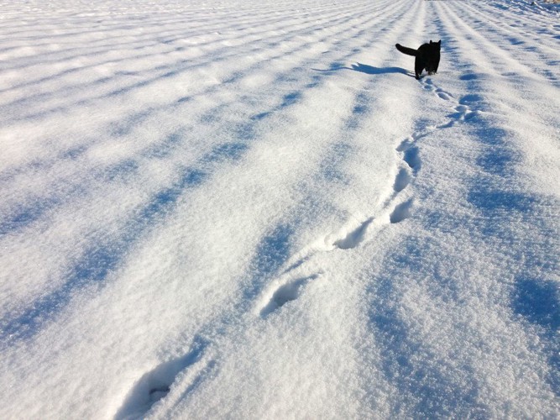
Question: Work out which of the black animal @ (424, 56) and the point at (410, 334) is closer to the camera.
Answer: Pretty sure it's the point at (410, 334).

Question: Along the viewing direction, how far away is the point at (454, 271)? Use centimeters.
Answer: Around 153.4 centimeters.

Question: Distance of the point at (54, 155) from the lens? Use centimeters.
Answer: Roughly 210.3 centimeters from the viewpoint.

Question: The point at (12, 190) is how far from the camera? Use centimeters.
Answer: The point at (12, 190) sits about 187.6 centimeters away.

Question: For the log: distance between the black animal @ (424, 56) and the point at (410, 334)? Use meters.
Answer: Around 2.534 meters, point to point.

